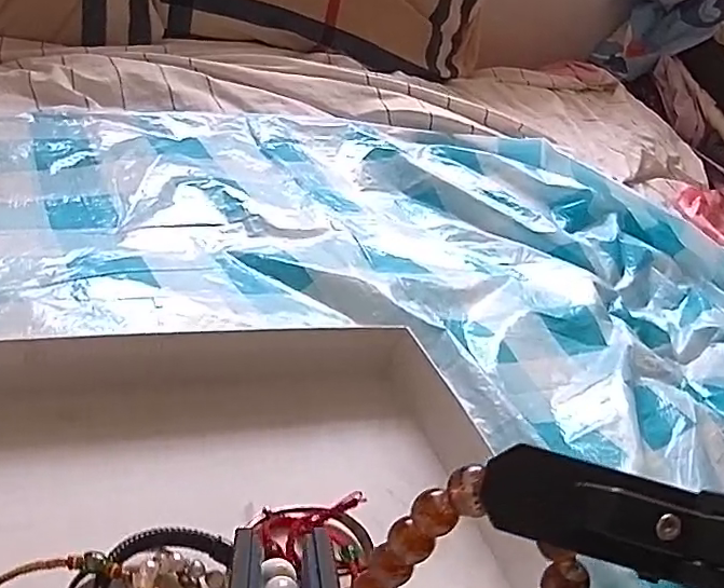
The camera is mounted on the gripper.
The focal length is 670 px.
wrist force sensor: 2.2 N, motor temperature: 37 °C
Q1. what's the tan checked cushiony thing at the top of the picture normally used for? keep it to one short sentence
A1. it's normally used for resting your head on.

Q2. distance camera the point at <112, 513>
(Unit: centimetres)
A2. 27

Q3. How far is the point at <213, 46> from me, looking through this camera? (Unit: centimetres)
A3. 86

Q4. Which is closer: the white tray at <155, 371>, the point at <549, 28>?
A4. white tray at <155, 371>

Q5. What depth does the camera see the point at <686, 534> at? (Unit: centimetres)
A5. 11

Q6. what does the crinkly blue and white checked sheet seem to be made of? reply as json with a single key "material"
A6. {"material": "plastic"}

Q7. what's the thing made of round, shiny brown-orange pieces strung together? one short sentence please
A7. it looks like a beaded bracelet.

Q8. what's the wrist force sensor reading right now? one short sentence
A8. the wrist force sensor reads 2.2 N.

